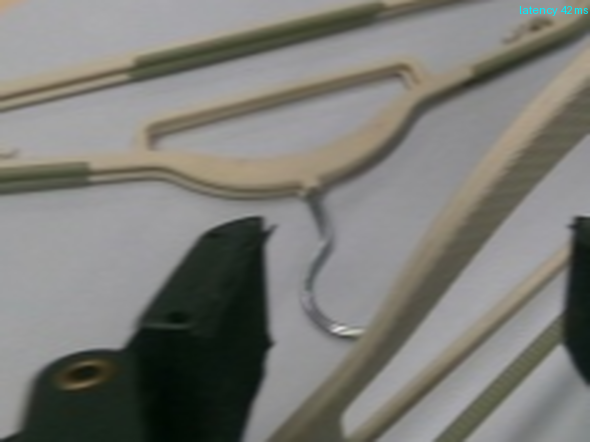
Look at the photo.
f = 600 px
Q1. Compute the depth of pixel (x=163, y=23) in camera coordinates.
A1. approximately 385 millimetres

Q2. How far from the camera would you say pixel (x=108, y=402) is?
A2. approximately 68 millimetres

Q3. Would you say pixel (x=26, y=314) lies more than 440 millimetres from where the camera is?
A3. no

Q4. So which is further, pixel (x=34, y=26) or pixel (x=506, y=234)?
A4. pixel (x=34, y=26)

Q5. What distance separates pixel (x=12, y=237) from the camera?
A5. approximately 292 millimetres

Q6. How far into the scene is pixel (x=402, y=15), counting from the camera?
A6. approximately 361 millimetres

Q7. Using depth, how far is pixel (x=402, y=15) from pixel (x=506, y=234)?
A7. approximately 172 millimetres

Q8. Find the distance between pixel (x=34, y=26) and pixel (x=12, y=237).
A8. approximately 174 millimetres

